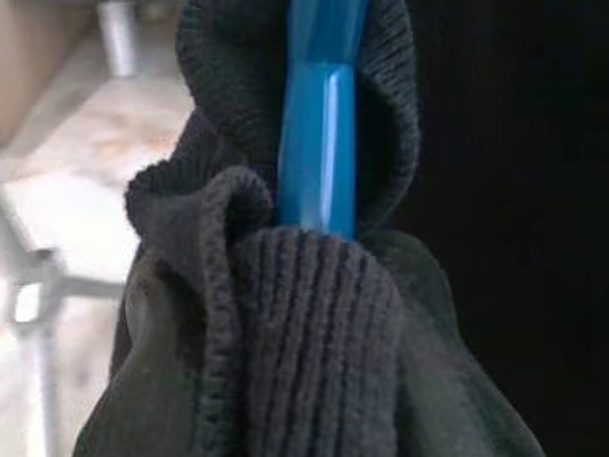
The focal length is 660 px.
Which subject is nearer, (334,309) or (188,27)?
(334,309)

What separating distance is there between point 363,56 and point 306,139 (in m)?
0.01

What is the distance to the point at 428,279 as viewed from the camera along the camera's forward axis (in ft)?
0.26

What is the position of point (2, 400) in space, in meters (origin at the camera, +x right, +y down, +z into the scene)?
(-0.383, 0.218, 0.795)

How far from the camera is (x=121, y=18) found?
3.903ft

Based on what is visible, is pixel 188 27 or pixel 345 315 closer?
pixel 345 315

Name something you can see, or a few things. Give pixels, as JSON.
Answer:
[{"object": "blue hanger", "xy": [322, 94]}]

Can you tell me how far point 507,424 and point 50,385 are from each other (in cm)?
59.4

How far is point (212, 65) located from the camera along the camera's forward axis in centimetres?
8.7

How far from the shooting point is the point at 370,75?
0.08 meters

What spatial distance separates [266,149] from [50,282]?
1.736ft

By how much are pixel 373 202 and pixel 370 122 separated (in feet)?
0.03

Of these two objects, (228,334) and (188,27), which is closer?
(228,334)

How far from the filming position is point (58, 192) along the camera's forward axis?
107.4cm

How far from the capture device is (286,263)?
0.205 ft

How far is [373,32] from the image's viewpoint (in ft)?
0.28

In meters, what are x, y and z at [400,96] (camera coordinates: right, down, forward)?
(0.012, -0.017, 0.085)

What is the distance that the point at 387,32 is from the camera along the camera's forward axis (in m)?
0.09
